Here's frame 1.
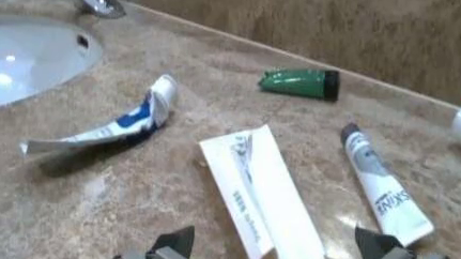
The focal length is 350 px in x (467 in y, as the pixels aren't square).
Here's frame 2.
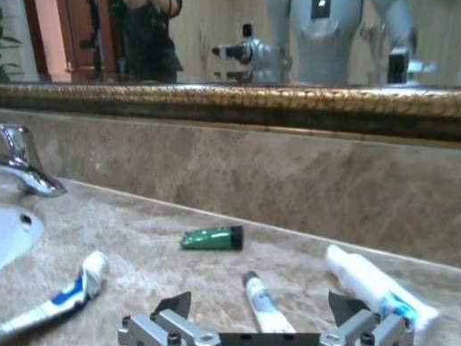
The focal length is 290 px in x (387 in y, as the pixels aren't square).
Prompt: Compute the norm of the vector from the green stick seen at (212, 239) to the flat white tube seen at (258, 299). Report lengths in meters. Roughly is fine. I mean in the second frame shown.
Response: 0.14 m

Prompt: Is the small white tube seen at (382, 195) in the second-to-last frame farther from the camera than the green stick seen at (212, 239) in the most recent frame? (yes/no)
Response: no

